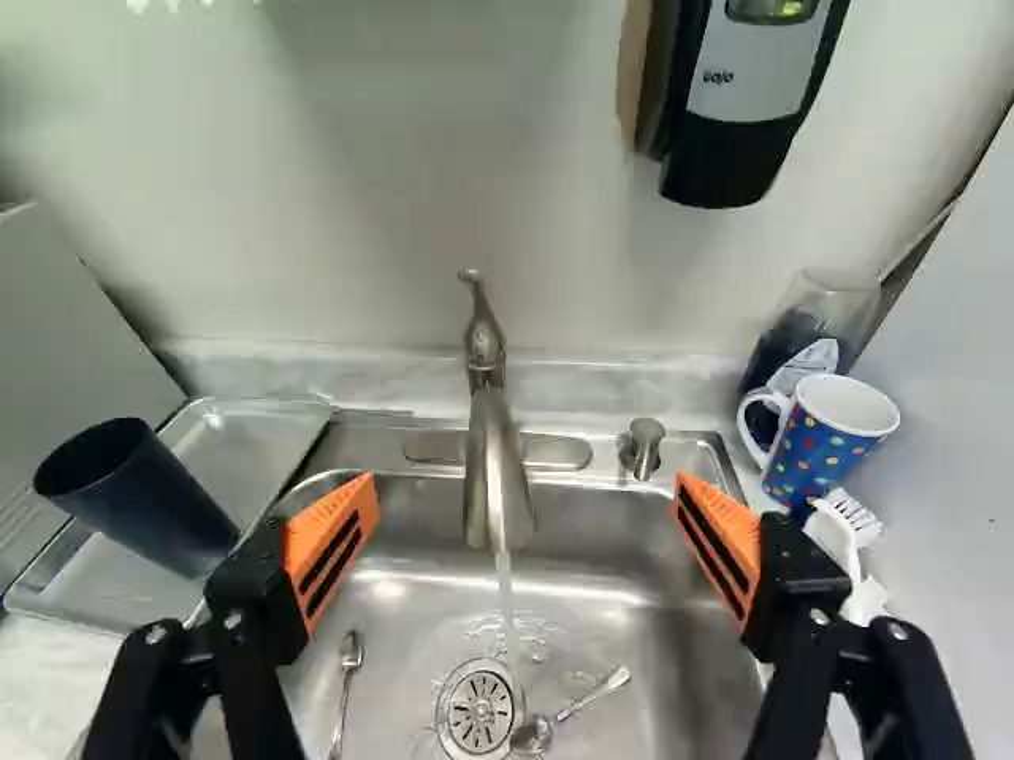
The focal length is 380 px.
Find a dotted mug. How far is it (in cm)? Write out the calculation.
Pixel: (824, 436)
Opposite edges: (760, 470), (855, 379)
Apparent size = √((855 - 760)² + (470 - 379)²) = 132 px
Actual size ≈ 13.8 cm
Depth = focal length · actual size / apparent size = 380 · 13.8 / 132 = 39.7 cm
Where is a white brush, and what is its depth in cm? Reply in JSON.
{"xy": [850, 518], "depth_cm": 38.7}
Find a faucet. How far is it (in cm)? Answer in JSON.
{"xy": [495, 459], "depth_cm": 26.5}
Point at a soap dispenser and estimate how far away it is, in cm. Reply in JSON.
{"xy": [745, 95], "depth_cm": 25.8}
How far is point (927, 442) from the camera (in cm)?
33.6
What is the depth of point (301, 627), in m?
0.122
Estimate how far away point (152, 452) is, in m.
0.332
